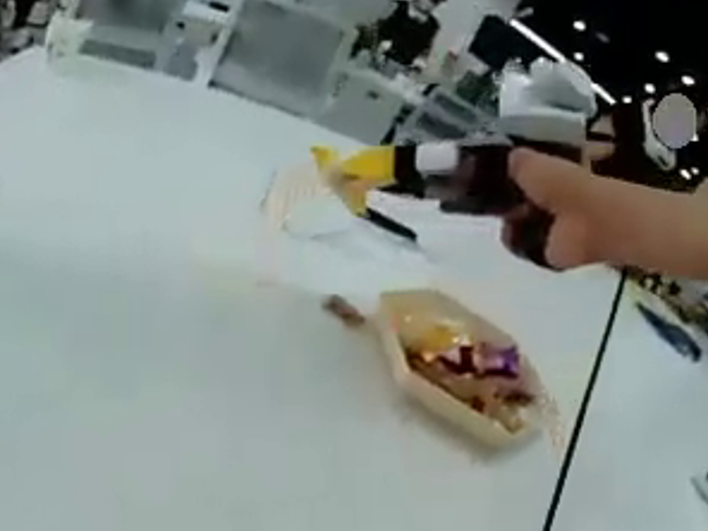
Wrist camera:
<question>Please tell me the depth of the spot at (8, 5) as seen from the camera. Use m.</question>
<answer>3.0 meters</answer>
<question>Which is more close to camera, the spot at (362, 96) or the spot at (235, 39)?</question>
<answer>the spot at (235, 39)</answer>
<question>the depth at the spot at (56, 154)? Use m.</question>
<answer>0.5 meters</answer>
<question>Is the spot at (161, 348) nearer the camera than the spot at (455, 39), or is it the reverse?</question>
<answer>the spot at (161, 348)</answer>
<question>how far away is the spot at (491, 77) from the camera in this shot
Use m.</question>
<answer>4.1 meters</answer>
